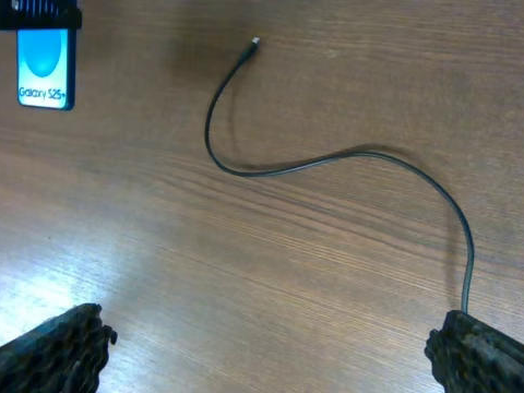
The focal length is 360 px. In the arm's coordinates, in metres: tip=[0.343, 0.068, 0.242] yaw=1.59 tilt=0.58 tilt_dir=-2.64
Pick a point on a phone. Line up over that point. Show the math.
Phone: at (45, 45)
Spot straight below the gripper: (352, 251)
Gap right in the picture ~ -0.258 m
Gap up in the picture ~ 0.183 m
Picture right, in the arm's axes = (cos(yaw), sin(yaw)) = (cos(1.59), sin(1.59)) = (-0.019, 1.000)
Picture up, in the arm's axes = (-sin(yaw), cos(yaw)) = (-1.000, -0.019)
Move = gap right * picture right + gap up * picture up = -0.258 * (-0.019, 1.000) + 0.183 * (-1.000, -0.019) = (-0.178, -0.261) m
New position = tip + move = (0.343, 0.068) + (-0.178, -0.261) = (0.165, -0.193) m
Distance to move = sqrt((-0.178)**2 + (-0.261)**2) = 0.316 m
Lined up already (within 0.02 m)? 0.316 >= 0.02, so no
